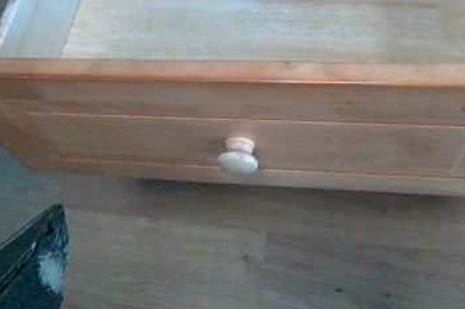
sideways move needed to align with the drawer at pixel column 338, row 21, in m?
0.076 meters right
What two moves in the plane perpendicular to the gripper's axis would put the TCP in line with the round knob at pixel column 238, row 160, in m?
0.003 meters left / 0.119 meters down
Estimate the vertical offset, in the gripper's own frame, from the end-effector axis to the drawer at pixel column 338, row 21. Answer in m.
0.083 meters down
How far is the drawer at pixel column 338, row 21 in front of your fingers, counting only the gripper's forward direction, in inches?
approximately 12.3 inches
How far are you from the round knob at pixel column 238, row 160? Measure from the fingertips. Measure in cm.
approximately 21.4 centimeters
